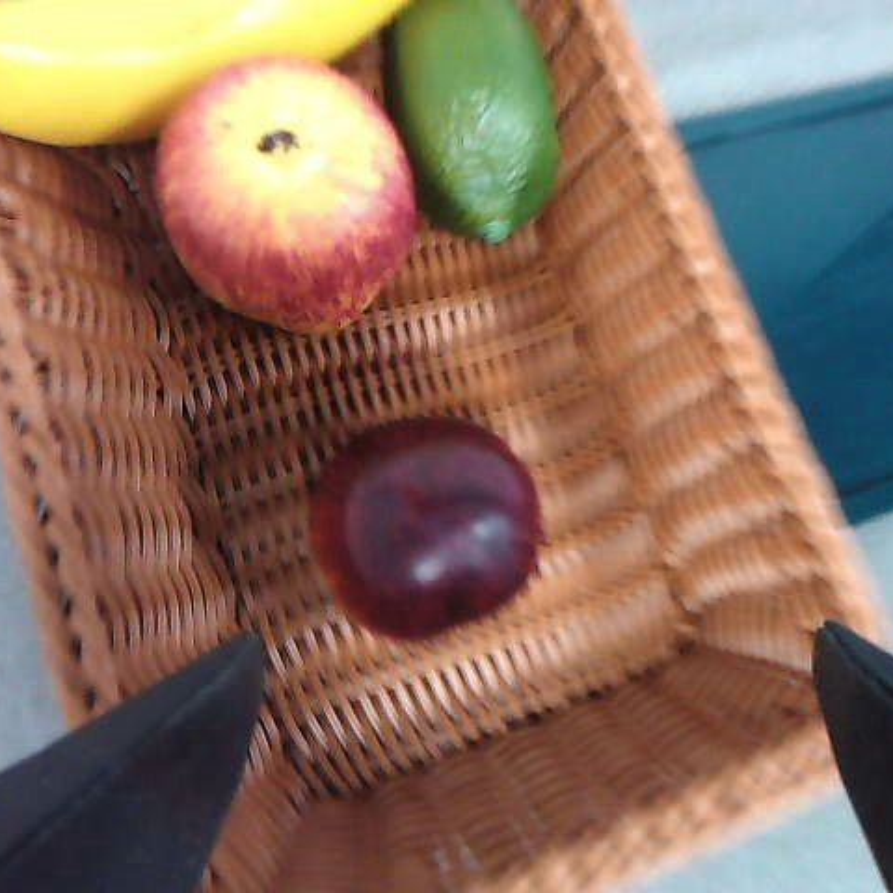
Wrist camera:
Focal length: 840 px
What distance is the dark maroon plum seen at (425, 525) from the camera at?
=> 8.2 in
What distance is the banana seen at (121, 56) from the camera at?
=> 8.8 in
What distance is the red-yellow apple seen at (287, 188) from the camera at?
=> 8.4 in
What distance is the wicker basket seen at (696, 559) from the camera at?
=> 10.4 in
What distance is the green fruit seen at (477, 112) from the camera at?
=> 9.7 in
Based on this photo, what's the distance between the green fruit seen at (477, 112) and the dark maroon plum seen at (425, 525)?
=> 4.8 in
